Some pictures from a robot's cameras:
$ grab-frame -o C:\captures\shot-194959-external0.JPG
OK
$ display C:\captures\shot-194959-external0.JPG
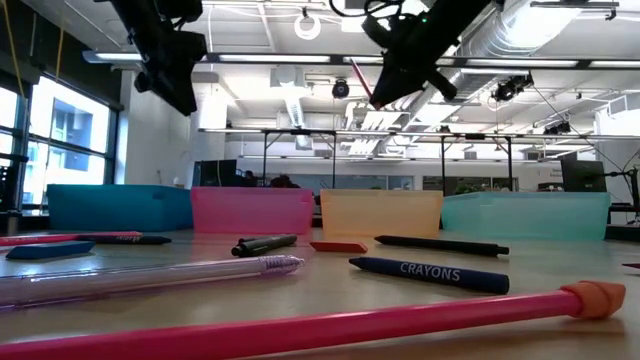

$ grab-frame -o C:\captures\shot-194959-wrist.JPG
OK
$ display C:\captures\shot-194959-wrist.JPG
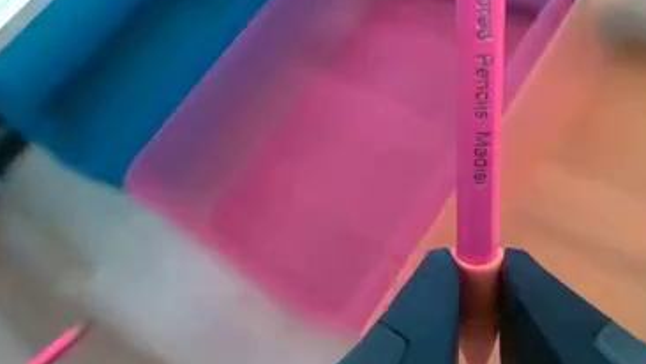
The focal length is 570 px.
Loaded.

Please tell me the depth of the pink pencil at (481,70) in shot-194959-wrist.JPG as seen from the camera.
0.085 m.
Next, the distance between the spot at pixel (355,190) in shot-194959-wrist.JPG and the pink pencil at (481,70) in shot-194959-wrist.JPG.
0.304 m.
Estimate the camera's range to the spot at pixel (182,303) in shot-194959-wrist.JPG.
0.405 m.
